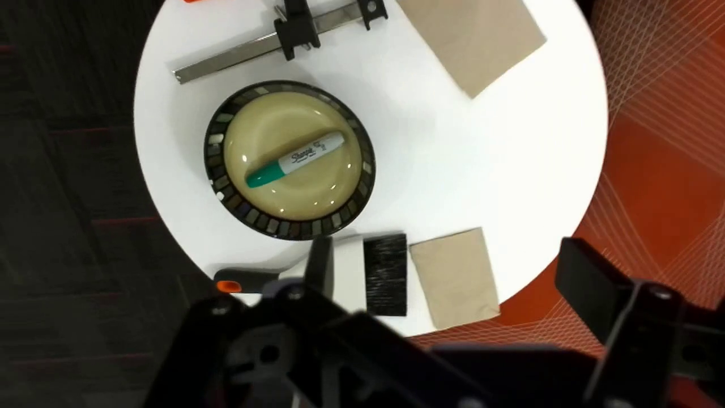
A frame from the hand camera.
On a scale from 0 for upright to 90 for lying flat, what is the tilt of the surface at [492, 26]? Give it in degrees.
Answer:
about 89 deg
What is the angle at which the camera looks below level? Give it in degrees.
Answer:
about 62 deg
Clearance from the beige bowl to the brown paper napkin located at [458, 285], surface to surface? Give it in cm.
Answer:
about 11.8 centimetres
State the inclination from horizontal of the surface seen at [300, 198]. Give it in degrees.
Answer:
about 5 deg
